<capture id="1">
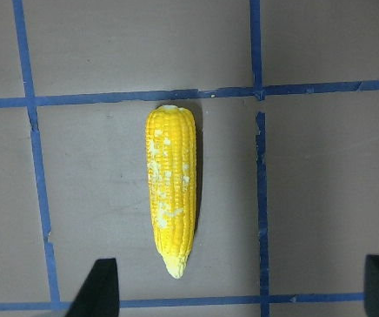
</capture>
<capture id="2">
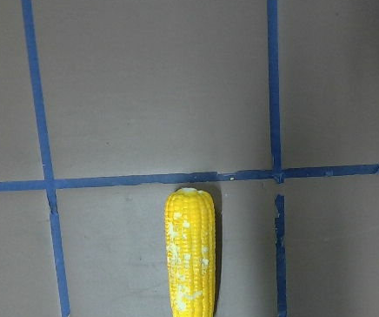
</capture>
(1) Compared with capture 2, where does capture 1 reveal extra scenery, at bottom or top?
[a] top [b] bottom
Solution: b
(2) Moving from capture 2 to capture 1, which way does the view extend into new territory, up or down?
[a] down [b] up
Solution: a
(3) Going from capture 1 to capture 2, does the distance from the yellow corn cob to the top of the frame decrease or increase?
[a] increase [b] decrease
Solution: a
